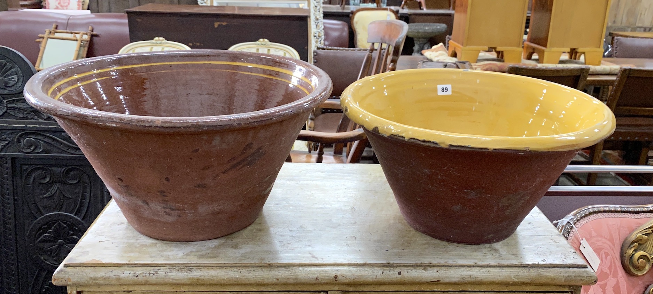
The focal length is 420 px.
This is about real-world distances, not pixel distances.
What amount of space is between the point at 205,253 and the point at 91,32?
3.11 metres

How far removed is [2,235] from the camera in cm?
136

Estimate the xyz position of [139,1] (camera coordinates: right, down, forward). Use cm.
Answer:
(-151, -117, 342)

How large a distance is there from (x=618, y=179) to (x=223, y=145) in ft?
10.3

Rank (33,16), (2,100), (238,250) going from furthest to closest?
(33,16) > (2,100) > (238,250)

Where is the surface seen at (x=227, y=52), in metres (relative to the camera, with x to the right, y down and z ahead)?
(-0.20, -0.19, 0.84)

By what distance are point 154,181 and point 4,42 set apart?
11.6 feet

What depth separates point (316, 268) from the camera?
643mm

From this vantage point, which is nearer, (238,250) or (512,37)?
(238,250)

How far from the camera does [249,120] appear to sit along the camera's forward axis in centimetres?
53

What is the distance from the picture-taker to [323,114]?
2.49 metres

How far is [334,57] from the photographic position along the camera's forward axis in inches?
95.2

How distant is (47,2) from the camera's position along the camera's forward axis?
14.4 ft

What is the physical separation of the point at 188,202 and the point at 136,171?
85mm

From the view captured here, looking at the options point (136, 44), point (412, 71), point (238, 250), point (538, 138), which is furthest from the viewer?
point (136, 44)

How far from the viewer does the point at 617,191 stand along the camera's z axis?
1.19 m

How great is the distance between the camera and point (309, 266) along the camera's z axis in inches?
25.4

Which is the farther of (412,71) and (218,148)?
(412,71)

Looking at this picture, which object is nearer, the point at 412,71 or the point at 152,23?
the point at 412,71

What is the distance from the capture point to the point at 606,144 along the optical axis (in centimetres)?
259

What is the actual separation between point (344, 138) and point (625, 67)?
5.71 ft

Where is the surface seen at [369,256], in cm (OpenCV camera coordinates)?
(7, 17, 67)

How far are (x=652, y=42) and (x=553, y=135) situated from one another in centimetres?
370
